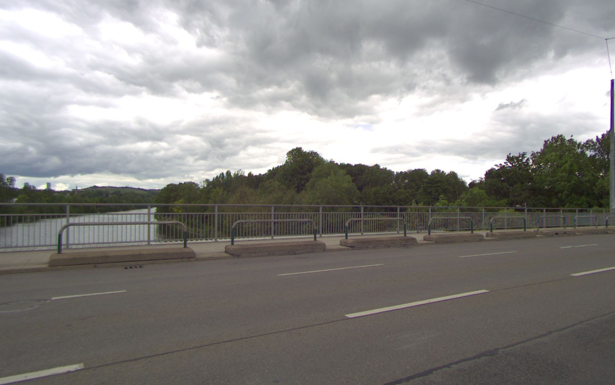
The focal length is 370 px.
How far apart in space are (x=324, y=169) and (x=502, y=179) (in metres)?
32.9

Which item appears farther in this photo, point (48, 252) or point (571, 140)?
point (571, 140)

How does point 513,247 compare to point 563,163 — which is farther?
point 563,163

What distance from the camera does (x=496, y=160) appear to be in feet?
234

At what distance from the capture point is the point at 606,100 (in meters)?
32.6

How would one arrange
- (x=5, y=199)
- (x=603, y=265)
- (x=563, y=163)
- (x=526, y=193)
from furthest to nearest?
1. (x=526, y=193)
2. (x=563, y=163)
3. (x=5, y=199)
4. (x=603, y=265)

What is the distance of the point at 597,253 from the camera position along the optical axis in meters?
10.8

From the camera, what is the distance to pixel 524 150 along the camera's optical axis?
6848 cm

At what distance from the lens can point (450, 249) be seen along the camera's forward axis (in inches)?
453

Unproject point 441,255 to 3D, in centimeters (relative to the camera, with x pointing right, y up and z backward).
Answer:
(362, -166, -1009)

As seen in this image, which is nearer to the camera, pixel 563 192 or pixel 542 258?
pixel 542 258

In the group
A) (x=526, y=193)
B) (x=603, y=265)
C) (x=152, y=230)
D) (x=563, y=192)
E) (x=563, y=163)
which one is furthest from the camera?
(x=526, y=193)

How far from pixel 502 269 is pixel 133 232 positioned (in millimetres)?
10523

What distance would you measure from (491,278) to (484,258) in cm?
285

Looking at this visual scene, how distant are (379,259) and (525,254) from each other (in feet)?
14.6

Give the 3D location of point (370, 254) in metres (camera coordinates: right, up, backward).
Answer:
(1.72, -1.66, -10.17)

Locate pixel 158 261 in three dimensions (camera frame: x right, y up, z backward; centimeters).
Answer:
(-365, -162, -889)

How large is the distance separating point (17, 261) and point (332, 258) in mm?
7188

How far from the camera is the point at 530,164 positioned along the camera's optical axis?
6832cm

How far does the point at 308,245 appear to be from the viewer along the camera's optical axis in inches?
463

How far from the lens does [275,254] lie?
33.6 feet

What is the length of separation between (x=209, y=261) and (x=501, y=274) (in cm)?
637

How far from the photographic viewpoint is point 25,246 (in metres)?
10.1
